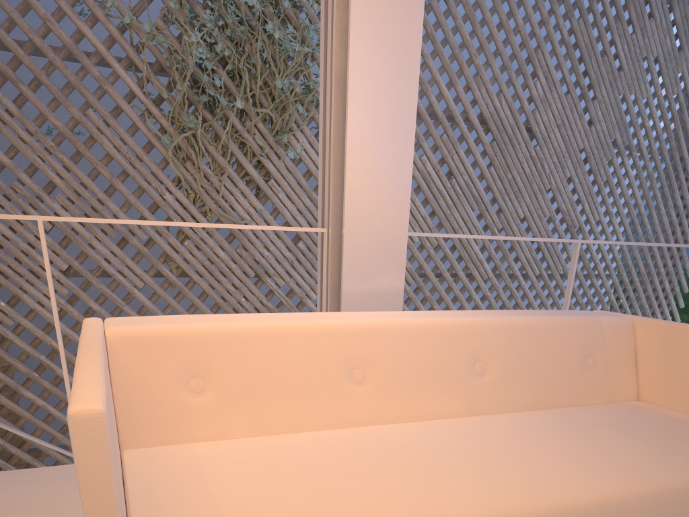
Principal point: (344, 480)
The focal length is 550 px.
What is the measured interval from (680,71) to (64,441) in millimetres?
4184

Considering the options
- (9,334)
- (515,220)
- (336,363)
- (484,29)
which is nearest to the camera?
(336,363)

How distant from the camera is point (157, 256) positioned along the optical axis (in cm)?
369

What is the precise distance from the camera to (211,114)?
7.59ft

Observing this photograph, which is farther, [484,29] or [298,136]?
[484,29]

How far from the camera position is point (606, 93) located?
3.22 m

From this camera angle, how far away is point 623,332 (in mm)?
1033

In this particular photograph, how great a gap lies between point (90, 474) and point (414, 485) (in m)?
0.34

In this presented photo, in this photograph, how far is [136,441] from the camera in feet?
2.40

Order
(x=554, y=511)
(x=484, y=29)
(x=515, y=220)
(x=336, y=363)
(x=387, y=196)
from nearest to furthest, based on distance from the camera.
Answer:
(x=554, y=511), (x=336, y=363), (x=387, y=196), (x=515, y=220), (x=484, y=29)

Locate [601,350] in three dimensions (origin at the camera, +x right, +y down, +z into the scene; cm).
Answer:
(47, -24, 102)

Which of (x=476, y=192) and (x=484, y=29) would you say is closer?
(x=476, y=192)

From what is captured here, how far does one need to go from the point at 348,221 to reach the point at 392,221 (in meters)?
0.10

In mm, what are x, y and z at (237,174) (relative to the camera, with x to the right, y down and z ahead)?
(-483, -1381, 2489)

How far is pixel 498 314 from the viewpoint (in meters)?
0.97

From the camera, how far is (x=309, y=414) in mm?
817

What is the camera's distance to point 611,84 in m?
3.21

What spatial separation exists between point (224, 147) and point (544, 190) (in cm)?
192

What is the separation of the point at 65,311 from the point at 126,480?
2102mm

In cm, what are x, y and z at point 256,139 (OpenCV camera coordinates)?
(-37, -143, 231)

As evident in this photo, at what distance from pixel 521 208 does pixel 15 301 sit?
271 cm

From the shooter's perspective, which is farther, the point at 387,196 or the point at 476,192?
the point at 476,192

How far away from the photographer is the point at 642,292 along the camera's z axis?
157 inches
